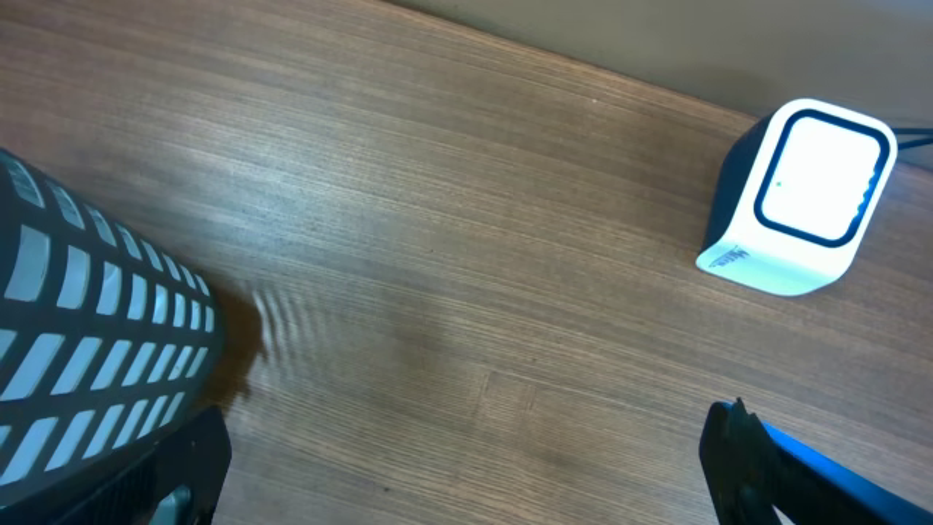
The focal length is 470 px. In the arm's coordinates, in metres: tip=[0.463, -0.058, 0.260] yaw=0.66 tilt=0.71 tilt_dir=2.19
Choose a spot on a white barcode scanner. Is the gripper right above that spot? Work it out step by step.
White barcode scanner: pixel (808, 165)
Spot straight below the gripper: (449, 397)
Error right in the image ≈ 0.244 m
Error up in the image ≈ 0.158 m
Image right, in the arm's axes = (cos(yaw), sin(yaw)) = (cos(0.66), sin(0.66)) = (0.790, 0.613)
Image up, in the arm's axes = (-sin(yaw), cos(yaw)) = (-0.613, 0.790)
Move = error right × image right + error up × image up = 0.244 × (0.790, 0.613) + 0.158 × (-0.613, 0.790) = (0.096, 0.274) m
Target = tip + move = (0.463, -0.058) + (0.096, 0.274) = (0.559, 0.216) m
Distance to move = √(0.096² + 0.274²) = 0.290 m
Lined up (within 0.02 m)? 0.290 ≥ 0.02, so no
